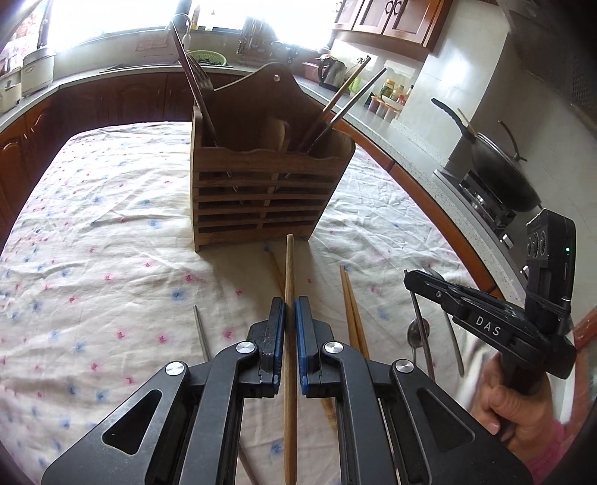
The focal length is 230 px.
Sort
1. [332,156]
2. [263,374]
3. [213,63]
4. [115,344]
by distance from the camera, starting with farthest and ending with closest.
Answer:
1. [213,63]
2. [332,156]
3. [115,344]
4. [263,374]

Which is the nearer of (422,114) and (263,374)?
(263,374)

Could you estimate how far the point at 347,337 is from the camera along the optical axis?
0.692 feet

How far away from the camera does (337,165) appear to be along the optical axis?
20.9 centimetres

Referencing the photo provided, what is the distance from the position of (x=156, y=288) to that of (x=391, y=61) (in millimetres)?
1667

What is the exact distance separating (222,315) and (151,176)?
0.763 ft

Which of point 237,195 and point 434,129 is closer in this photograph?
point 237,195

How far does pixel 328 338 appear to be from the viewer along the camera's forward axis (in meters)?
0.083

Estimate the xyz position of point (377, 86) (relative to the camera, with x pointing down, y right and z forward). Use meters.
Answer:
(-0.991, 0.562, 1.114)

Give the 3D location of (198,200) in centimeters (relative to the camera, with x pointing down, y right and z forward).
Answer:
(-3.7, -7.5, 18.3)

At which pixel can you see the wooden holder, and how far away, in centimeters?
(261, 187), 20.0 centimeters

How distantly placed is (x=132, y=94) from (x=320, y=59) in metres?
1.151

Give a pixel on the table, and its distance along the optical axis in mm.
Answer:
[93, 243], 187 mm

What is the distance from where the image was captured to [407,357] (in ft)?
0.686

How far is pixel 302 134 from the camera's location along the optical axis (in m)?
0.226

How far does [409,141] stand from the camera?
2.591ft

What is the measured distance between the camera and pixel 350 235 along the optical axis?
0.319m

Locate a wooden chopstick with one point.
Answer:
(289, 269)

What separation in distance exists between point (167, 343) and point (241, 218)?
0.134 m

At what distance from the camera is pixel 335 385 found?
2.40 inches
